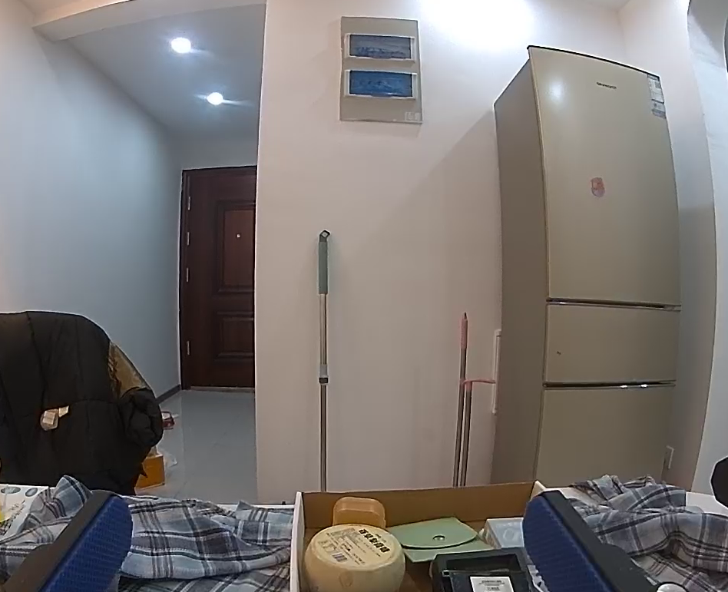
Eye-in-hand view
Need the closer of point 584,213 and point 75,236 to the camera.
Going with point 584,213.
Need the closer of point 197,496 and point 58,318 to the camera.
Going with point 58,318.
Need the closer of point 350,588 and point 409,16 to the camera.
Going with point 350,588.
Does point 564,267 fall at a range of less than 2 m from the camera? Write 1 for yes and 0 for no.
1
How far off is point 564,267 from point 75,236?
Approximately 2.6 m.
